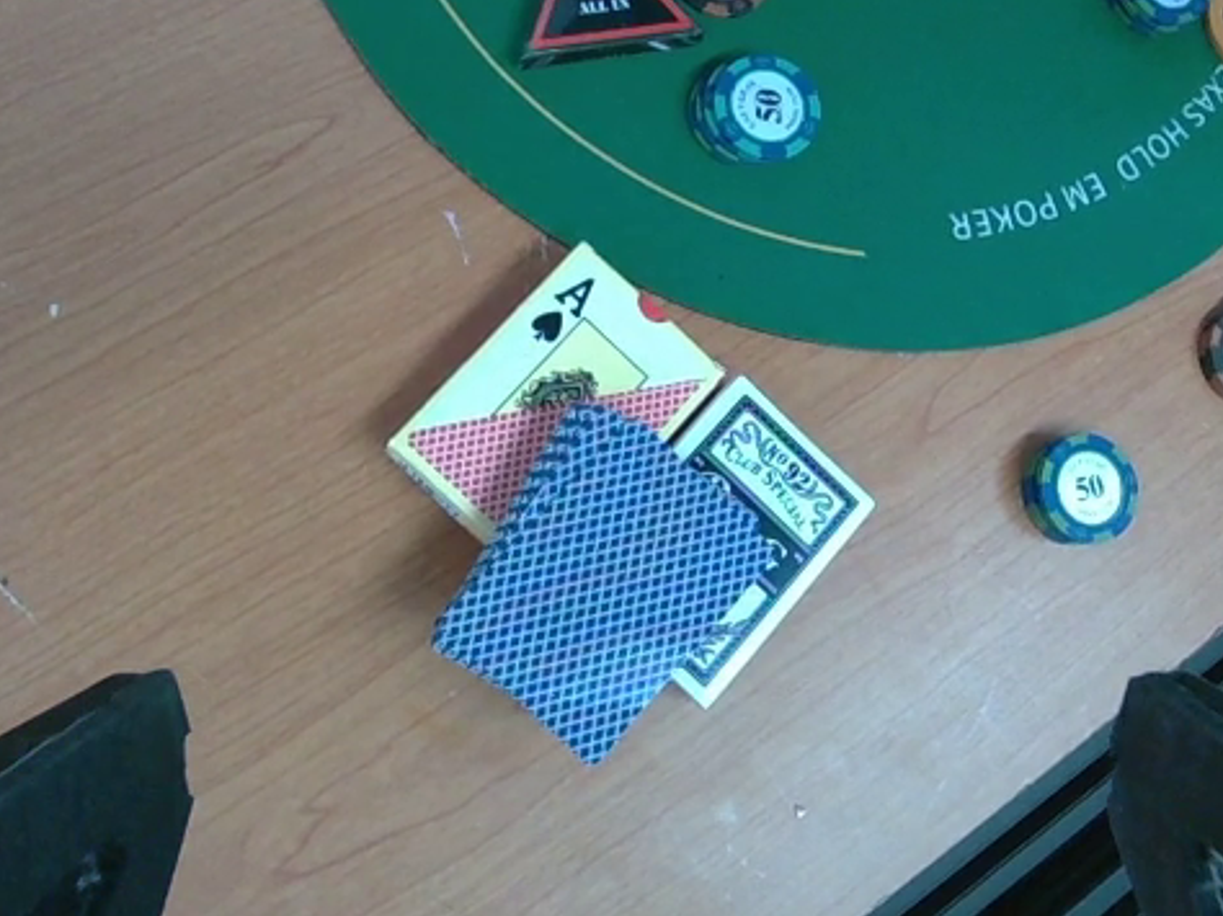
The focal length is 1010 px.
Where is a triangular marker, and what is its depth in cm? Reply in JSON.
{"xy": [605, 1], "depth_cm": 36.0}
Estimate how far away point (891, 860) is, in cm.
34.1
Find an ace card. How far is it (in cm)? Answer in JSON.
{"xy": [586, 336], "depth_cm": 33.0}
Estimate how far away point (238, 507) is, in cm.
31.9
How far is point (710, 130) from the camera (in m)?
0.36
